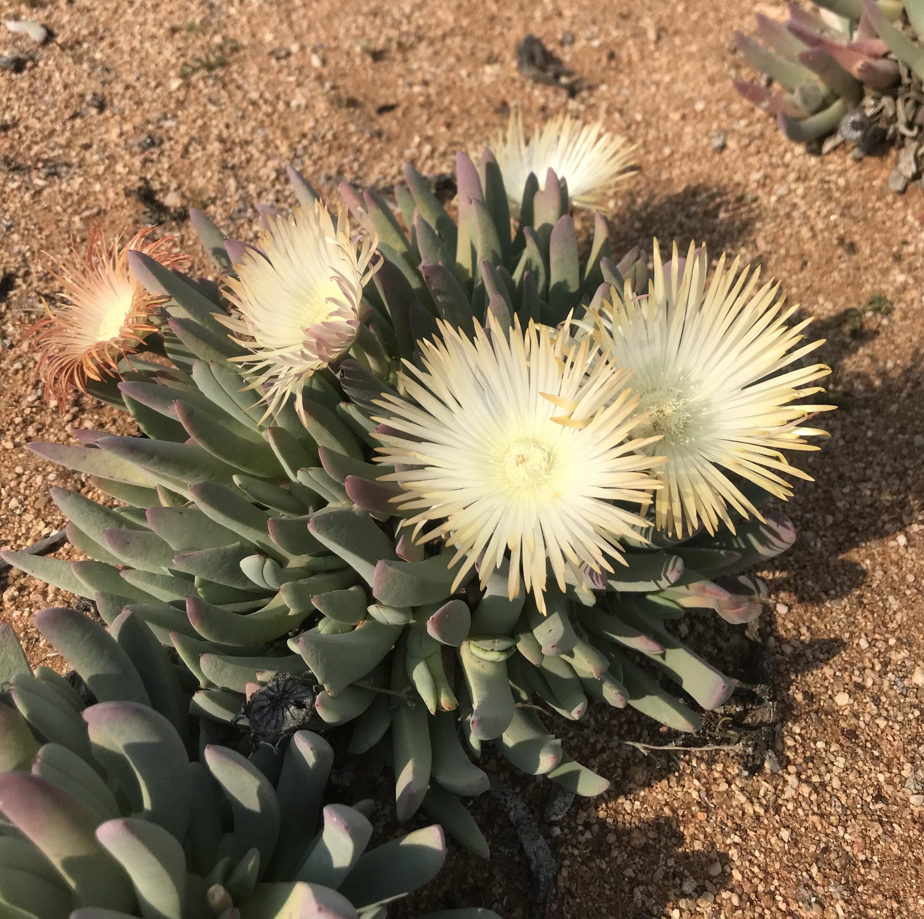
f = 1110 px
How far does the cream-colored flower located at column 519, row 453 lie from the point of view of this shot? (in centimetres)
20.6 centimetres, roughly.
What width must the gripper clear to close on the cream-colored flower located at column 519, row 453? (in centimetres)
Something like 5.1 centimetres.
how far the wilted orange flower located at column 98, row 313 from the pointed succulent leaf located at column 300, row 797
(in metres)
roughly 0.132 metres
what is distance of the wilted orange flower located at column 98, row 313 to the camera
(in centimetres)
It's about 27.5 centimetres away.
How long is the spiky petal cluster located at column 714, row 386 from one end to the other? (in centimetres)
Approximately 5.4 centimetres.
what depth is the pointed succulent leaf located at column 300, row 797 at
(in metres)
About 0.215 metres.
